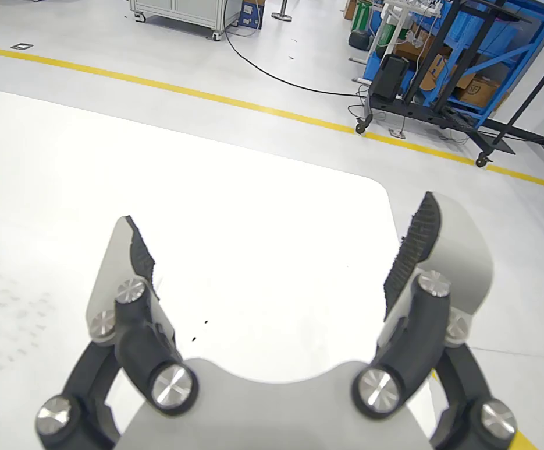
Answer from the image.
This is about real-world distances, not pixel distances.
distance from point 316,67 to point 420,25 is roughly 1.07 metres
distance from point 45,16 to point 54,314 is roughly 3.71 metres
distance from point 381,286 to point 322,141 is roughly 1.63 metres
